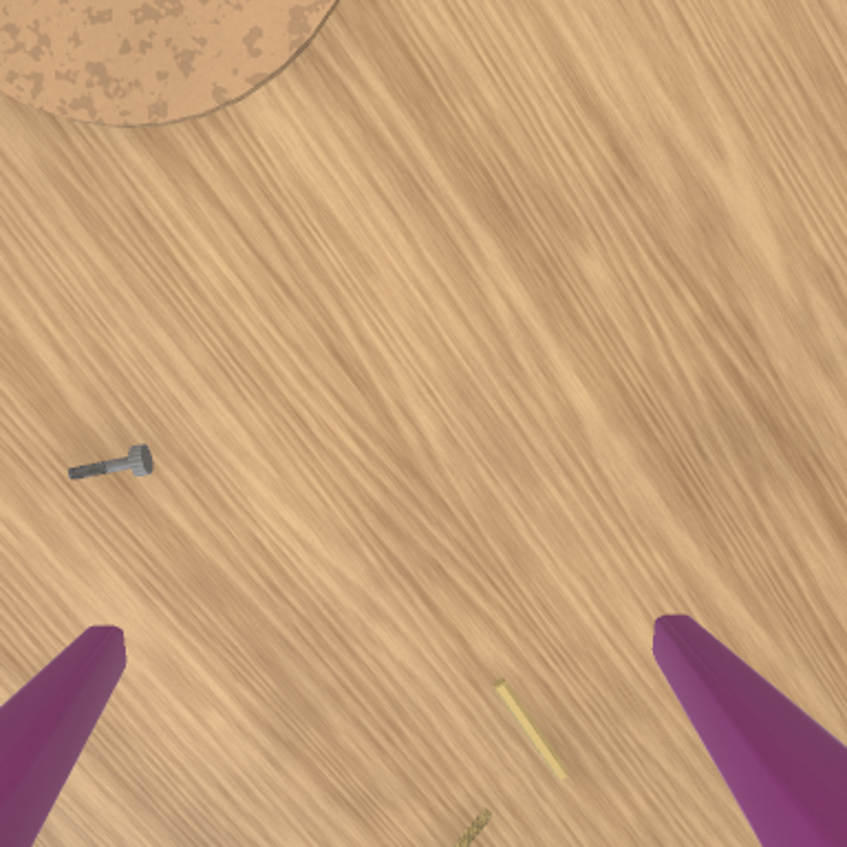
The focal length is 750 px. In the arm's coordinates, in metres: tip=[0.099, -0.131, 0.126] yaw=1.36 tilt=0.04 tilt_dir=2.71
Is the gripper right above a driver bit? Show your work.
Driver bit: at (530, 728)
Spot straight below the gripper: (385, 540)
Gap right in the picture: about 0.035 m
Gap up in the picture: about -0.051 m
Picture right, in the arm's axes = (cos(yaw), sin(yaw)) = (cos(1.36), sin(1.36)) = (0.209, 0.978)
Picture up, in the arm's axes = (-sin(yaw), cos(yaw)) = (-0.978, 0.209)
Move = gap right * picture right + gap up * picture up = 0.035 * (0.209, 0.978) + (-0.051) * (-0.978, 0.209) = (0.057, 0.024) m
Target = tip + move = (0.099, -0.131) + (0.057, 0.024) = (0.156, -0.107) m
Distance to move = sqrt(0.057^2 + 0.024^2) = 0.062 m
Lined up (within 0.02 m)? 0.062 >= 0.02, so no
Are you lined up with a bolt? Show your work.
Bolt: at (131, 462)
Spot straight below the gripper: (385, 540)
Gap right in the picture: about -0.057 m
Gap up in the picture: about 0.023 m
Picture right, in the arm's axes = (cos(yaw), sin(yaw)) = (cos(1.36), sin(1.36)) = (0.209, 0.978)
Picture up, in the arm's axes = (-sin(yaw), cos(yaw)) = (-0.978, 0.209)
Move = gap right * picture right + gap up * picture up = -0.057 * (0.209, 0.978) + 0.023 * (-0.978, 0.209) = (-0.034, -0.051) m
Target = tip + move = (0.099, -0.131) + (-0.034, -0.051) = (0.065, -0.182) m
Distance to move = sqrt((-0.034)^2 + (-0.051)^2) = 0.061 m
Lined up (within 0.02 m)? 0.061 >= 0.02, so no
